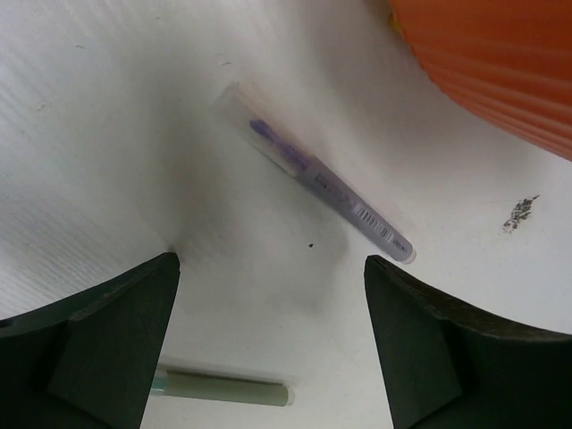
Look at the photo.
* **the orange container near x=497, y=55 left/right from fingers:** Right 5.0 cm.
